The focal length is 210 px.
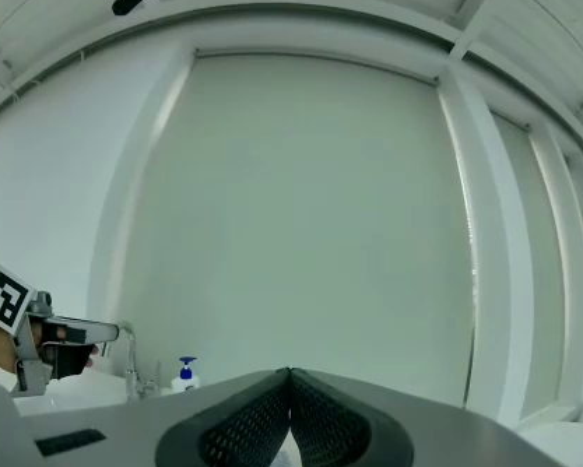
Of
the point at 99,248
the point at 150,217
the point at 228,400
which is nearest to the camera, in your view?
the point at 228,400

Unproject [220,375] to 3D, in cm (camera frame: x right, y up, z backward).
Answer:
(-25.1, -48.2, -60.5)

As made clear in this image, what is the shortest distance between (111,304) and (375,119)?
4.693 ft

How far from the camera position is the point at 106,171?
648mm

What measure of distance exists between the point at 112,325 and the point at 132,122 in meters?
0.88

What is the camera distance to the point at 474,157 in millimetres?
842

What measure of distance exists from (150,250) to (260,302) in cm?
48.6

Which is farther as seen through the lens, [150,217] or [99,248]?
[150,217]

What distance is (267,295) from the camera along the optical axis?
0.70 meters

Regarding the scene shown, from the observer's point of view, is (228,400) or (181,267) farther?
(181,267)

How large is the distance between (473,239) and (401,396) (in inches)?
42.10

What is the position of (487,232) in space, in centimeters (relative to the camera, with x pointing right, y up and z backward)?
(85.9, 3.5, -74.0)

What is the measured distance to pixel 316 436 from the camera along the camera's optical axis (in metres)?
0.07

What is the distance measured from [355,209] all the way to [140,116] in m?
1.00

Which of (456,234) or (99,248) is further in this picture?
(456,234)

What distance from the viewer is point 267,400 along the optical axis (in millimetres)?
72

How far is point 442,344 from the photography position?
2.130ft

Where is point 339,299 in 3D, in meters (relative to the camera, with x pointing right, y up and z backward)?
(0.167, -0.229, -0.700)

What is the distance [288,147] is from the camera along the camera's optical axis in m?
0.90

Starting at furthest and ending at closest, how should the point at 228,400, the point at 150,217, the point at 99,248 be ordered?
the point at 150,217
the point at 99,248
the point at 228,400

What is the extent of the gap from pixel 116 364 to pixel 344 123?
141.3 cm

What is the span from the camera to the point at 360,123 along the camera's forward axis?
957 mm

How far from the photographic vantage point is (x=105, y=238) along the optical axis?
0.65m
